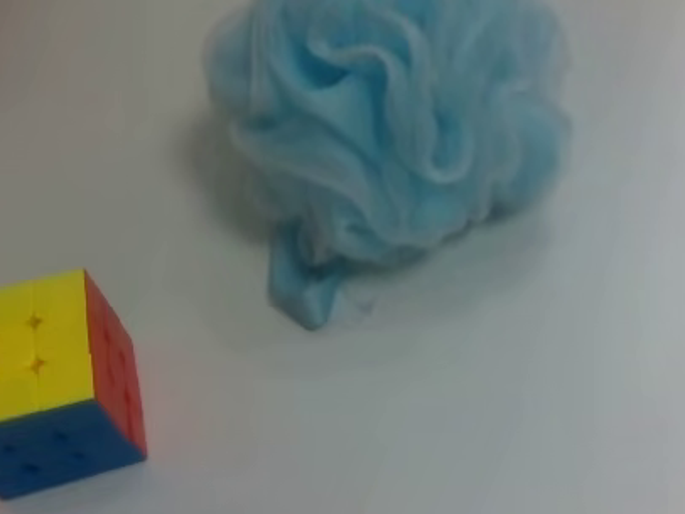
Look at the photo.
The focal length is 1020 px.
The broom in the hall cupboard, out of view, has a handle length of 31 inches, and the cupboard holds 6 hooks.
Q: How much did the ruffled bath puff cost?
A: I can't tell what the bath puff cost from the photo.
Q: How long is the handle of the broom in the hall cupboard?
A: The broom's handle is 31 inches long.
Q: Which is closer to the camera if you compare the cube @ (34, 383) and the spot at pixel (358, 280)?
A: The cube @ (34, 383).
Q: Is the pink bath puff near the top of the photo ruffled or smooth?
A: Ruffled, but it's light blue, not pink.
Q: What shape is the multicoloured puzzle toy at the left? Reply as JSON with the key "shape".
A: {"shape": "cube"}
